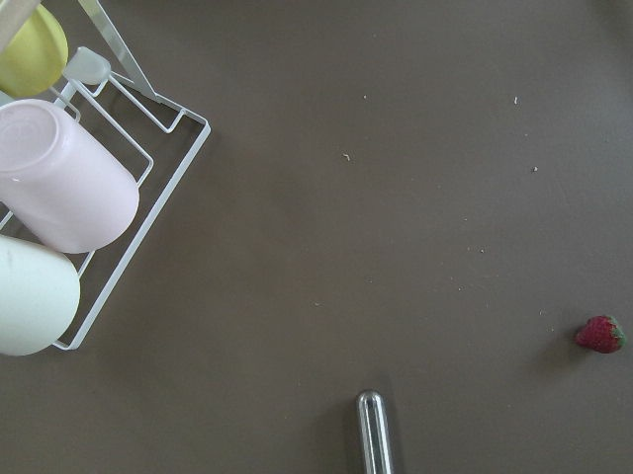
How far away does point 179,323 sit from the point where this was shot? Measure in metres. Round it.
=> Its depth is about 0.39 m.
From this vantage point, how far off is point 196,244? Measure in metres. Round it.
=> It's about 0.41 m away.
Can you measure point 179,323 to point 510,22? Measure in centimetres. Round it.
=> Looks like 43 cm.
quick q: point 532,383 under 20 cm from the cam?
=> no
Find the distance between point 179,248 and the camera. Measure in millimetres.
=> The camera is 404 mm from point 179,248.
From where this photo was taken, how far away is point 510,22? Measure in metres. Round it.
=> About 0.46 m from the camera.
